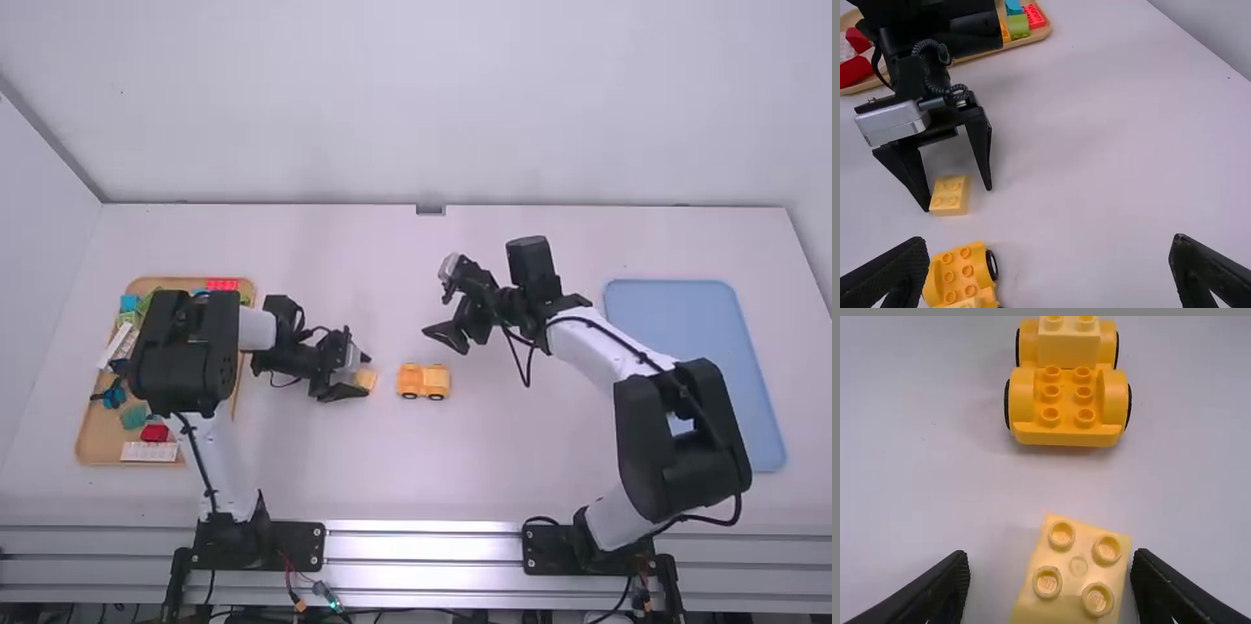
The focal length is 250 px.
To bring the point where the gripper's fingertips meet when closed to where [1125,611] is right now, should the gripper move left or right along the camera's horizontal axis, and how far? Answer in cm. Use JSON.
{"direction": "right", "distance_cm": 2.8}

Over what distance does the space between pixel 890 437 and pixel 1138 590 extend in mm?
144

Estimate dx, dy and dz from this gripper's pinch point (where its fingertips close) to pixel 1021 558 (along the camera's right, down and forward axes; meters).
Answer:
(-0.013, 0.002, 0.009)

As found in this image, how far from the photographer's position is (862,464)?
0.128 metres

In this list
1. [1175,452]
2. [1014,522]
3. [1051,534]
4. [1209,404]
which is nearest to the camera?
[1051,534]

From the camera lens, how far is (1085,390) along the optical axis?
126mm

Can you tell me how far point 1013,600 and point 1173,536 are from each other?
73 millimetres

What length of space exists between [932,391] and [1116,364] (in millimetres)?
122

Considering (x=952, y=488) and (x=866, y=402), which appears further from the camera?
(x=866, y=402)

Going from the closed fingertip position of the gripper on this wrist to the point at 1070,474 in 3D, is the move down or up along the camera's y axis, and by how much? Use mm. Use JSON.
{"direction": "up", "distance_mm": 33}

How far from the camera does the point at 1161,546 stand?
0.108 m

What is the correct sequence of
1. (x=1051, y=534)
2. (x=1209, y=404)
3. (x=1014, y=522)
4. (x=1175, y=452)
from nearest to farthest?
(x=1051, y=534), (x=1014, y=522), (x=1175, y=452), (x=1209, y=404)

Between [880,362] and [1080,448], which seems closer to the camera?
[1080,448]

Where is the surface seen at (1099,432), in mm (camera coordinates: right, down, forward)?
(22, -18, 115)

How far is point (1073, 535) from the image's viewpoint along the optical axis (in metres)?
0.088

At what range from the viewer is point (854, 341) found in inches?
7.31

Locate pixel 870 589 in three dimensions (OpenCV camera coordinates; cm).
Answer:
(-7.1, 4.6, 9.7)

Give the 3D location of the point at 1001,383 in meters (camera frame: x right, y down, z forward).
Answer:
(-0.032, -0.058, 0.163)

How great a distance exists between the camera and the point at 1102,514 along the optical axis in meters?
0.115

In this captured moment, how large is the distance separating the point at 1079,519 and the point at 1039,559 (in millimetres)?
34

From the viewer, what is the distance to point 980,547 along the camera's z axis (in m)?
0.106

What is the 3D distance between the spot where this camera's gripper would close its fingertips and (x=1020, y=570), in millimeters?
15

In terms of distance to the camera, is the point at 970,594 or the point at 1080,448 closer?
the point at 970,594

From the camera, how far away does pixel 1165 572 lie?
7.3cm

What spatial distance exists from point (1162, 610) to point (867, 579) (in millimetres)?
110

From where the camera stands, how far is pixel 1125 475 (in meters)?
0.126

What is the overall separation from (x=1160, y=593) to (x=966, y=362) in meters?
0.176
